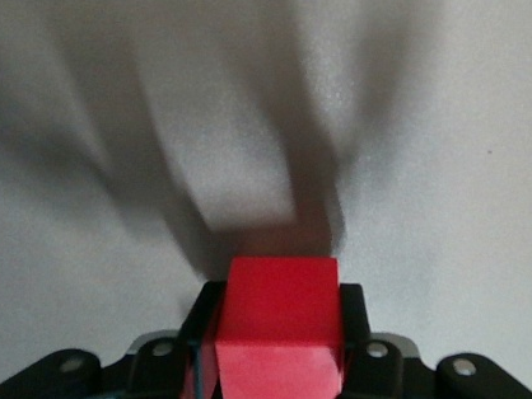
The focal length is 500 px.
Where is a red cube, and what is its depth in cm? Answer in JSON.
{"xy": [279, 338], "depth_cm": 12.9}
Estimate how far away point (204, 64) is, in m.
0.120
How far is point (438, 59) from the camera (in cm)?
12.6
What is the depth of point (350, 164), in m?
0.141
